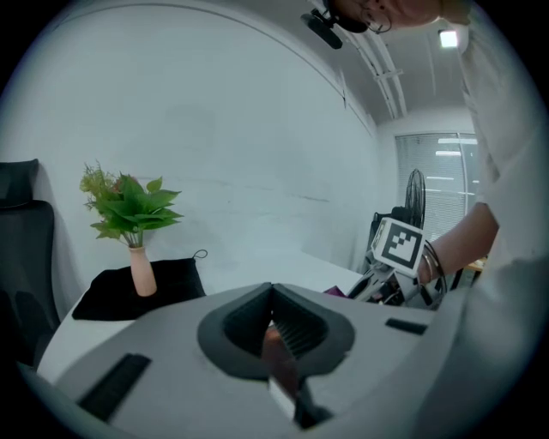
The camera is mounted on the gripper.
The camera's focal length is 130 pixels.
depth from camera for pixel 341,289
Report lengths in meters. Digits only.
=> 0.363
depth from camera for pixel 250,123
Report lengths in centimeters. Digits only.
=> 46.1
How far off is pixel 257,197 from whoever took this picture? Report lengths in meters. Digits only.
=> 0.530
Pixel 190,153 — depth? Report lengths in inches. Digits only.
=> 14.2
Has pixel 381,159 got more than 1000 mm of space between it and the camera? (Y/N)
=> Y
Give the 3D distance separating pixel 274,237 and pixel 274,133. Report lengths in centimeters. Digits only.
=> 49.2
